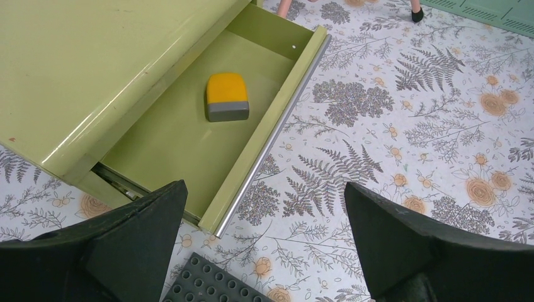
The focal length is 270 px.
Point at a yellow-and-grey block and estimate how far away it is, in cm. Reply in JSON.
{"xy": [227, 97], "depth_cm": 28.6}
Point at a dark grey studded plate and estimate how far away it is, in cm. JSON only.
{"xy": [204, 284], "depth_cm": 29.1}
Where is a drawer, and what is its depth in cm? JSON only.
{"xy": [175, 147], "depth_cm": 27.5}
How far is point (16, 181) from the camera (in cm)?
33.0
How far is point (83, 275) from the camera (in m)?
0.067
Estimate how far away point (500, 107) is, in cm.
44.7
